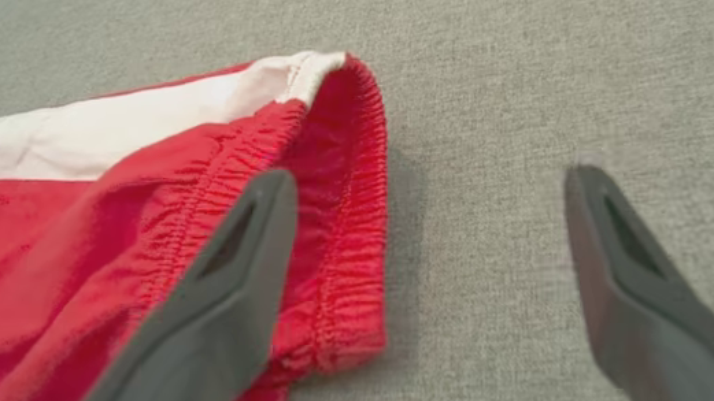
### How much distance separates the camera from the spot at <695, 162> in m?
0.180

### Which object has the greater depth, the spot at <32, 266> or the spot at <299, 14>?
spot at <299, 14>

### Of the garment at <7, 301> and the spot at <569, 379>, which one is farther from the camera?
garment at <7, 301>

### How far off is the spot at <59, 92> from the garment at <7, 301> in m?
0.151

### In this image, which is closer: the spot at <59, 92> or the spot at <520, 8>?
spot at <520, 8>

### Judge whether the spot at <514, 390> lies more than 0.3 meters away from the camera. Reply YES or NO.
NO

### what is distance between the spot at <569, 379> and the spot at <32, 266>
(in m)
0.164

